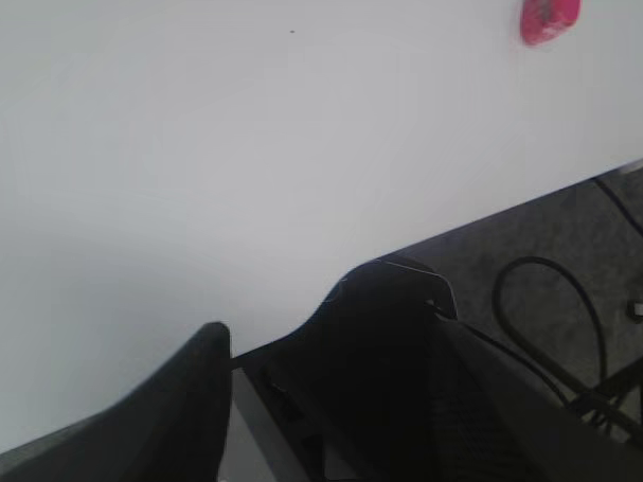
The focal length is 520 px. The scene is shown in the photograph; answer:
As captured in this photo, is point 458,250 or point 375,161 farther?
point 458,250

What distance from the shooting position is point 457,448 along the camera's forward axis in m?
0.103

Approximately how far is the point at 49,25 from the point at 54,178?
0.079 metres

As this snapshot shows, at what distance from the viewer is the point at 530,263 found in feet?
4.114

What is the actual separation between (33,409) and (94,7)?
0.212 meters

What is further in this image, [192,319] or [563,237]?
[563,237]

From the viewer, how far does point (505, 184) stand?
14.19 inches

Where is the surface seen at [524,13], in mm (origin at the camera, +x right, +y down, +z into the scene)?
(137, -153, 347)

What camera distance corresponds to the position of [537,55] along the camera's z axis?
1.198 ft

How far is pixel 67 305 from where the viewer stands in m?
0.277

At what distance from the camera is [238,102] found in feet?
0.988

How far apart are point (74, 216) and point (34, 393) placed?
0.304ft

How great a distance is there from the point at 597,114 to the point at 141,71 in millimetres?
319

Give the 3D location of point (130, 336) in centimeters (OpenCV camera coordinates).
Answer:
(-10.4, 5.2, 28.7)

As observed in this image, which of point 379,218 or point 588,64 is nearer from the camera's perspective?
point 379,218

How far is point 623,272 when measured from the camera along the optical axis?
135.5 cm

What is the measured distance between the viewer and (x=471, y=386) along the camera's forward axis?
0.305ft

